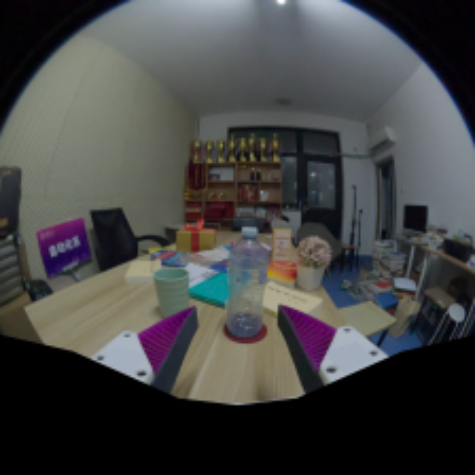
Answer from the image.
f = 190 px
### To tow the green cup farther from the bottle at (249,261), which way should the robot drag it, right or left?
left

### To slide the bottle at (249,261) toward the green cup, which way should I push it, right or left, from the camera's view?
left

